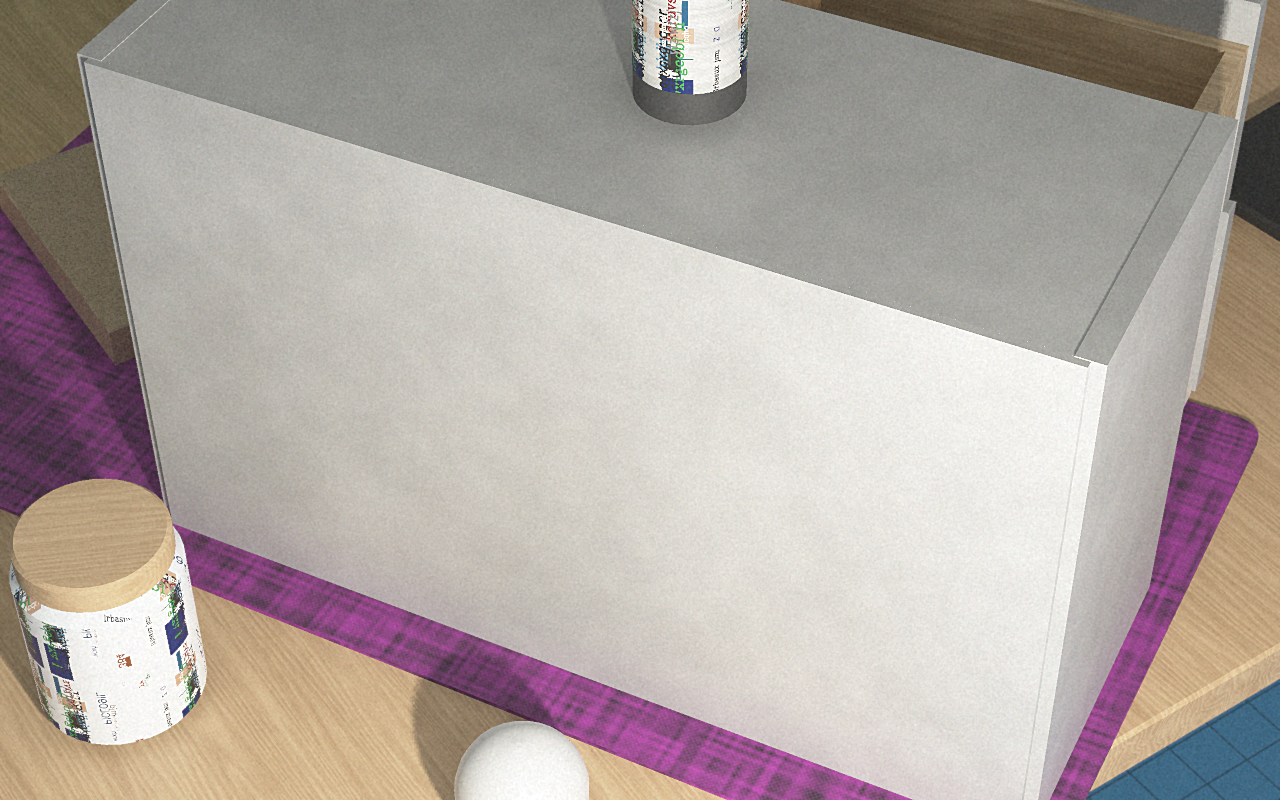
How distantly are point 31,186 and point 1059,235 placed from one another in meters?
0.649

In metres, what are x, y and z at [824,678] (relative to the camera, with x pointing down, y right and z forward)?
(0.117, 0.078, 1.053)

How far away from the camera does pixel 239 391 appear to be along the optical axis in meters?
1.113

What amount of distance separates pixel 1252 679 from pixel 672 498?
0.306m

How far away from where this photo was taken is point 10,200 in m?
1.353

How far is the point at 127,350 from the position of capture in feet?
4.214

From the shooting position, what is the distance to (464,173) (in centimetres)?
96.4

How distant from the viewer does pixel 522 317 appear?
3.271 feet

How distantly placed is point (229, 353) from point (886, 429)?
31.6 centimetres

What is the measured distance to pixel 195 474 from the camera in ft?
3.834

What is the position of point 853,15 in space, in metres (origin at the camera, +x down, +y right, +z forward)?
(-0.178, 0.099, 1.160)

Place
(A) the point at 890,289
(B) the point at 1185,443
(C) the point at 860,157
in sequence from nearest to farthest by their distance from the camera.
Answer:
(A) the point at 890,289 < (C) the point at 860,157 < (B) the point at 1185,443

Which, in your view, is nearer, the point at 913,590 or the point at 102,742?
the point at 913,590

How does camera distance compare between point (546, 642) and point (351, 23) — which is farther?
point (546, 642)

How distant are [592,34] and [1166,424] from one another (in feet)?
0.958

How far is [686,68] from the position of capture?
96.8 cm

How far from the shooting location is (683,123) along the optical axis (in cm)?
98.6

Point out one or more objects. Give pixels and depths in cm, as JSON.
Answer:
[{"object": "jar", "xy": [107, 611], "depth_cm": 104.8}]
